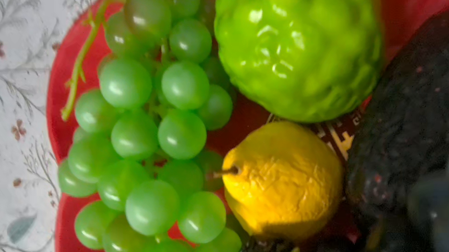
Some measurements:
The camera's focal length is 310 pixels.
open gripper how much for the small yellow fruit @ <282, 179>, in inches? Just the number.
1.8
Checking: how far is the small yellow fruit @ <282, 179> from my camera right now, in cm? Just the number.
11.5
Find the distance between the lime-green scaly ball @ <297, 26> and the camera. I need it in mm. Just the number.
99
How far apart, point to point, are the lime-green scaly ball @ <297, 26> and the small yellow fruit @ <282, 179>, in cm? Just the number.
5.1
